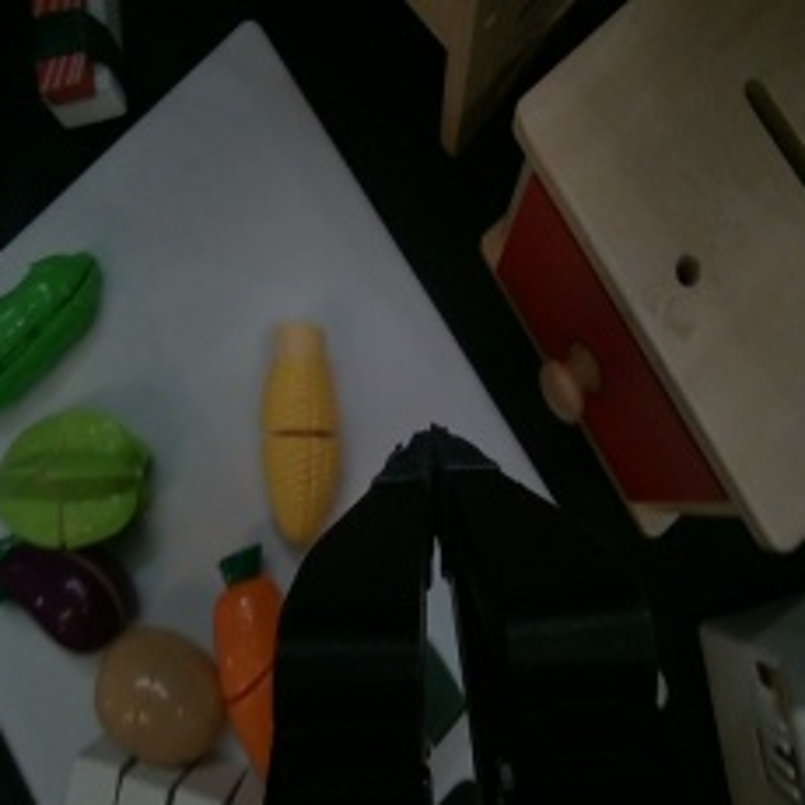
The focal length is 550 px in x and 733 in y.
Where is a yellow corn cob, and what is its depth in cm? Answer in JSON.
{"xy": [302, 446], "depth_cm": 26.0}
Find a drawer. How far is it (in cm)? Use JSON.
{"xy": [544, 271], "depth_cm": 25.3}
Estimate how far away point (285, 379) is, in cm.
26.6
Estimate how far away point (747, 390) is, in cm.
19.1
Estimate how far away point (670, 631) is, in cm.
28.7
